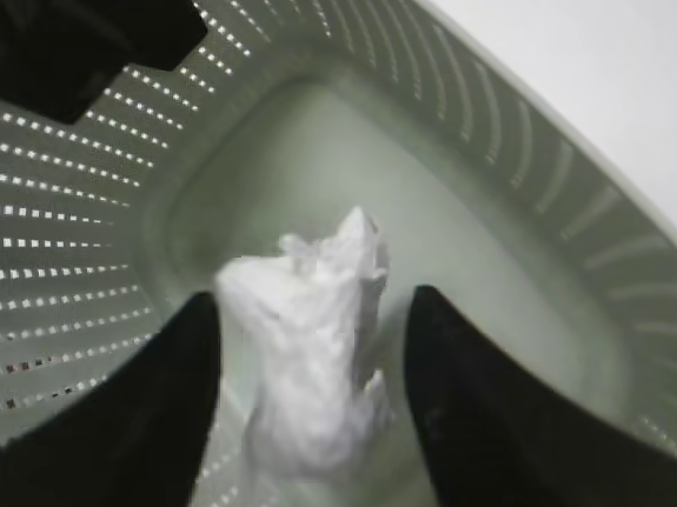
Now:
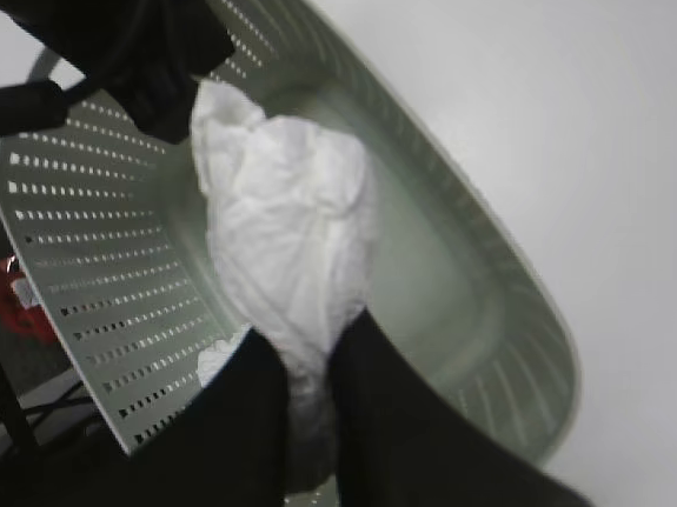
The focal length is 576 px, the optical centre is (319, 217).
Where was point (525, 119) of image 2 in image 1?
[586, 102]
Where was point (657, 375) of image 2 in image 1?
out of view
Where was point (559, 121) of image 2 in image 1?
[632, 100]
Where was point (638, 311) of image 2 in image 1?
out of view
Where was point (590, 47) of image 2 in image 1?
[659, 6]
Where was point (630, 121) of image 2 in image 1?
out of view
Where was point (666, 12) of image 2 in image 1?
out of view
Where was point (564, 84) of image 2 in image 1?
[632, 53]
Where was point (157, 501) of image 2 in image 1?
on the gripper
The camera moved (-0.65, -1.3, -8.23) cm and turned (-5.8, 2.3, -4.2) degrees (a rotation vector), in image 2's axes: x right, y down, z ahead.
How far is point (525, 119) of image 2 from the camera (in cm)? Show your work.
Match in image 1: (586, 102)
Lens distortion: small
Without the rotation = (586, 102) rotated by (5.8, -2.3, 4.2) degrees = (574, 62)
Parallax in y = 62 − 119 = -57 px
Pixels from centre = 62 − 217 = -155 px
Depth = (focal length × move down − pixels from centre × move ahead) ÷ parallax = (576 × (-1.3) − (-155) × (-8.23)) ÷ (-57) = (-748.8 − 1275.65) ÷ (-57) = -2024.45 ÷ (-57) = 35.5 cm
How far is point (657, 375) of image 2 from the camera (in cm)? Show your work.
Match in image 1: out of view, so can't triangulate
Depth by eye ≈ 31.9 cm
